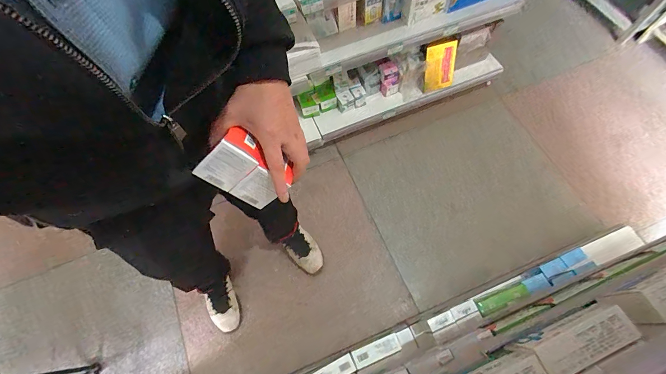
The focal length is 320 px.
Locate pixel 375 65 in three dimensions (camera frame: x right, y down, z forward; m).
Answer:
(0.169, -0.492, 1.290)

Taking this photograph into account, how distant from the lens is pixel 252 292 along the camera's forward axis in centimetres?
121.5

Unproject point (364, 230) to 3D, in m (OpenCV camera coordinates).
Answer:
(0.124, 0.170, 1.273)

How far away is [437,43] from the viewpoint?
3.963 feet

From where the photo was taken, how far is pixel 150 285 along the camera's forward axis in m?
1.254

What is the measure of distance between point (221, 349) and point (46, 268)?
791 mm

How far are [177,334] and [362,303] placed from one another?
665mm

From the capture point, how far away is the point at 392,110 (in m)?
1.374

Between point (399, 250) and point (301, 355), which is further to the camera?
point (399, 250)

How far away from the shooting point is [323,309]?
1.151 m

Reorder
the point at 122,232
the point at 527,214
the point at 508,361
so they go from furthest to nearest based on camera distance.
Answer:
the point at 527,214, the point at 122,232, the point at 508,361

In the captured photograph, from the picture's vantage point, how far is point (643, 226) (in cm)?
141.4

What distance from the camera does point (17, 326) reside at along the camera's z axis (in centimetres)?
115.3

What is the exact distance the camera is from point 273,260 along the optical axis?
4.021ft

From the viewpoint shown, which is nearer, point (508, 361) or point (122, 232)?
point (508, 361)

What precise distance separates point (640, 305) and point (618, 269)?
38.2 cm

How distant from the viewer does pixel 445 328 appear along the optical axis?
2.925 feet

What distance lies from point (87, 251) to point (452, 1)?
5.572ft

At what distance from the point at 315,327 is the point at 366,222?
0.430 m

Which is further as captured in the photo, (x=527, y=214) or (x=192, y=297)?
(x=527, y=214)

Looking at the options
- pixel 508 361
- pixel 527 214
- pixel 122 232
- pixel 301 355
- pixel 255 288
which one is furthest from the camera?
pixel 527 214

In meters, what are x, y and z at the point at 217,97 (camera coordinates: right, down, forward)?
(-0.163, -0.127, 0.453)

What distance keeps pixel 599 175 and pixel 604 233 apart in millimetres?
445
